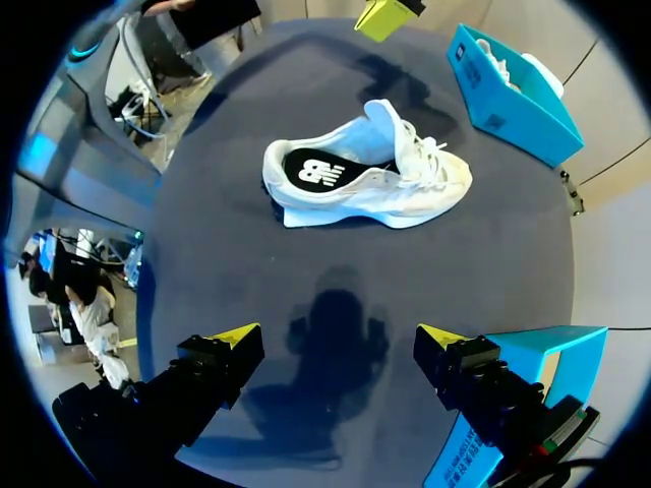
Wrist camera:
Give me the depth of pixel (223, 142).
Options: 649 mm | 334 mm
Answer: 334 mm
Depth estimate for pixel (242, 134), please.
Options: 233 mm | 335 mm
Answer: 335 mm
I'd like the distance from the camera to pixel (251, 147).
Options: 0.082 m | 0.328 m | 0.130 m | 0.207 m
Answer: 0.328 m
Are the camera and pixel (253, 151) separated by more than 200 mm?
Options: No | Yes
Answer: Yes
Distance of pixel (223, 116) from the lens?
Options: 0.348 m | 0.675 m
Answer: 0.348 m
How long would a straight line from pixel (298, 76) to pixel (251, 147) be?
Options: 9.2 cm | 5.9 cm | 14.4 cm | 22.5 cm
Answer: 22.5 cm
